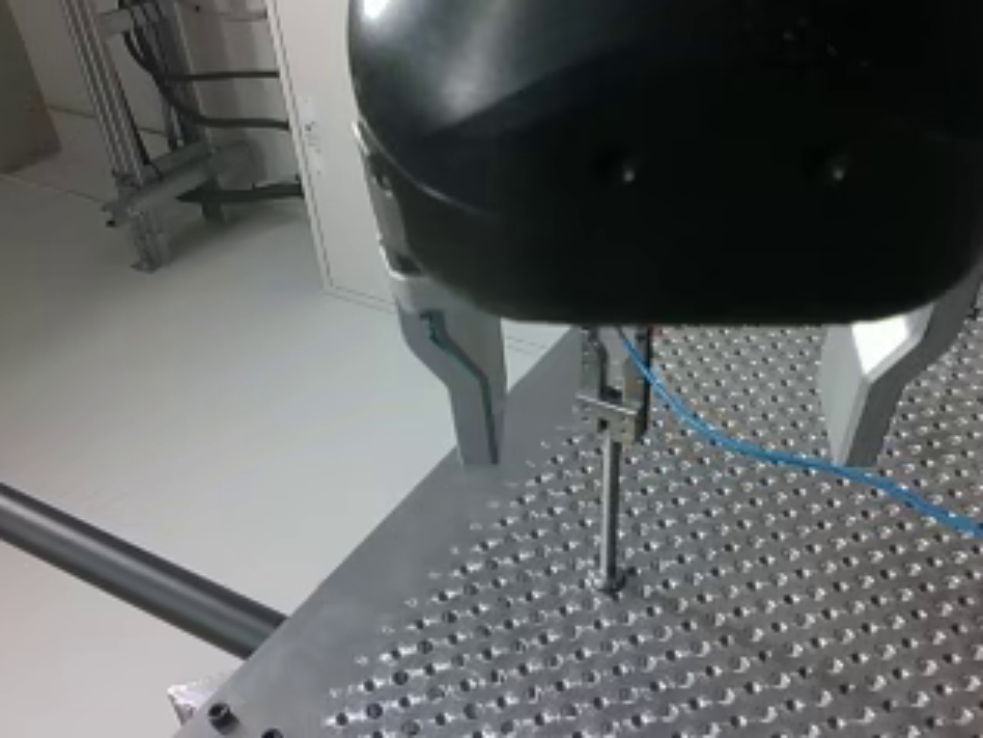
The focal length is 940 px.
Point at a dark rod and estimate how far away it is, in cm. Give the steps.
Location: (97, 558)
Edge pixels: (84, 577), (105, 532)
Span in pixels = √((105 - 84)² + (577 - 532)²) = 50 px
Actual span ≈ 2.7 cm
Distance = focal length · actual span / span in pixels = 940 · 2.7 / 50 = 50.8 cm
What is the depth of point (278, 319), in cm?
196.9
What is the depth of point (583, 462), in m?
0.57
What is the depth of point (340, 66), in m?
1.67
